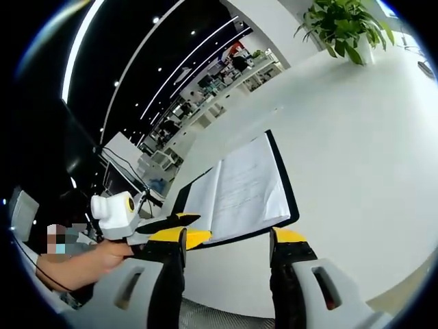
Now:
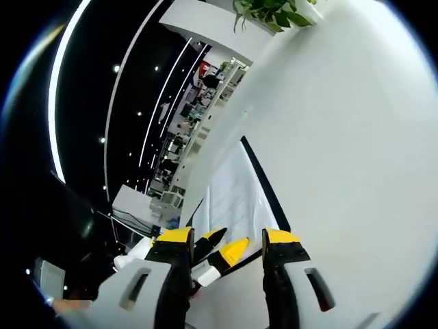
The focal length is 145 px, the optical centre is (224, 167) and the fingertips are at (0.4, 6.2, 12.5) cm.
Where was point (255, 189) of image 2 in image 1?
[274, 177]
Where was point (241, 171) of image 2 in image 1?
[261, 158]
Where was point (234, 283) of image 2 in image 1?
[236, 251]
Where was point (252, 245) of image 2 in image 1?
[262, 221]
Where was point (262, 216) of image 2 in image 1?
[277, 200]
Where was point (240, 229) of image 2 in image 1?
[251, 206]
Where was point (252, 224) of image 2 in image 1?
[265, 203]
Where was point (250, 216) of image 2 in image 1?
[264, 196]
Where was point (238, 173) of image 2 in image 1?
[258, 160]
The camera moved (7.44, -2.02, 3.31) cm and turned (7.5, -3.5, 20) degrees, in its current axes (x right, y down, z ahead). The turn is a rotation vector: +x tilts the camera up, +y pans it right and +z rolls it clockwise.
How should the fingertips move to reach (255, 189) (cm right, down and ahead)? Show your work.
Same point in image 1: (274, 177)
Lens distortion: too large to triangulate
Estimated depth: about 24.2 cm
Right of the camera: about 5.3 cm
Down from the camera: about 3.8 cm
From the fingertips = (right, down, depth) - fingertips = (5.3, 3.8, 24.2) - (0.4, 6.2, 12.5) = (4.9, -2.4, 11.7) cm
Would closing now pinch that exact spot? no
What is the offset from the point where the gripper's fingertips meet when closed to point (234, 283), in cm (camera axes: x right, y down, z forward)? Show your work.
Same point in image 1: (236, 251)
Lens distortion: too large to triangulate
Estimated depth: about 18.2 cm
Right of the camera: about 1.6 cm
Down from the camera: about 19.1 cm
From the fingertips = (right, down, depth) - fingertips = (1.6, 19.1, 18.2) - (0.4, 6.2, 12.5) = (1.2, 12.9, 5.7) cm
Would closing now pinch that exact spot? no
